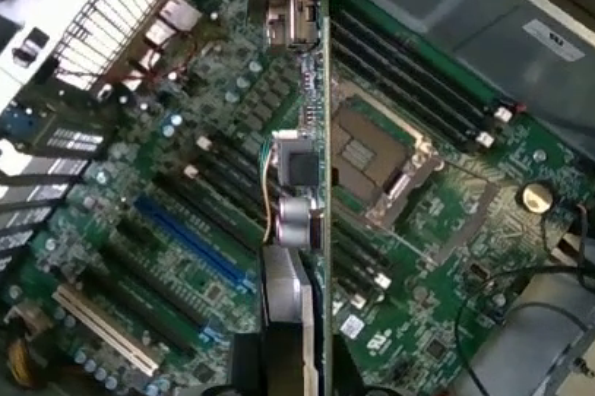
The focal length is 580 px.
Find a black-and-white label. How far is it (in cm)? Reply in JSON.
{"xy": [535, 28], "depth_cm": 28.5}
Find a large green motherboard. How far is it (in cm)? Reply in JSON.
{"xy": [155, 240], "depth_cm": 39.8}
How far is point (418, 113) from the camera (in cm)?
39.3
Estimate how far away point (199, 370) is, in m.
0.390
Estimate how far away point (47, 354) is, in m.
0.387
